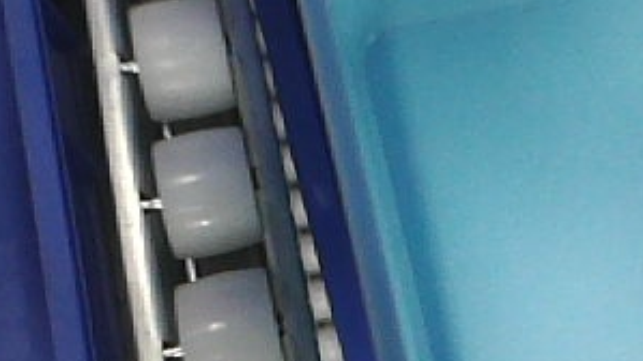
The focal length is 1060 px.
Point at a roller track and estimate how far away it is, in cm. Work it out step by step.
Pixel: (194, 183)
Endpoints: (114, 218), (292, 188)
Size in pixels = sqrt((292 - 114)^2 + (218 - 188)^2) = 181 px
Physical size: about 4.5 cm
Depth = focal length * physical size / size in pixels = 1060 * 4.5 / 181 = 26.4 cm
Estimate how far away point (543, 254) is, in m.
0.257
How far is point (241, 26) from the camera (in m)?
0.277
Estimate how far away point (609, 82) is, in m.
0.271
